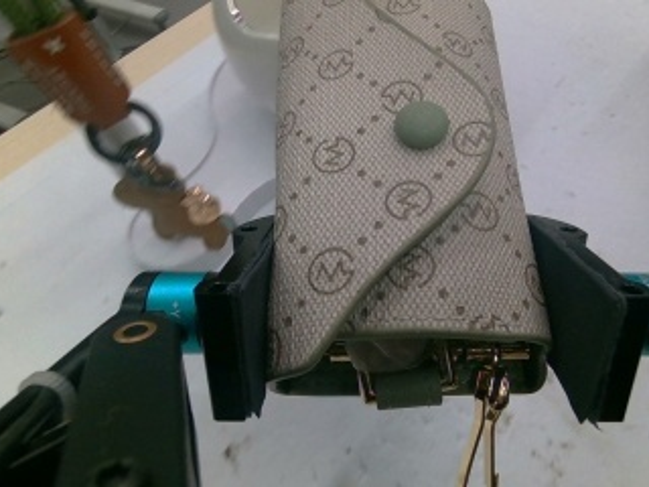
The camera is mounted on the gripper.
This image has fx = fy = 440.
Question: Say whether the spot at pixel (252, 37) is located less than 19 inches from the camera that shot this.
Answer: Yes

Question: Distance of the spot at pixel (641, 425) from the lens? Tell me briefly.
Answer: About 6.9 inches.

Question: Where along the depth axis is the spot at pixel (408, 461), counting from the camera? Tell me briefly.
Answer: About 7.2 inches.

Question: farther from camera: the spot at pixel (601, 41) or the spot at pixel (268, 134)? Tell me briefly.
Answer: The spot at pixel (601, 41).

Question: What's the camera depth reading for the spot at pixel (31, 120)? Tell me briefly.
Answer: Maybe 13.9 inches.

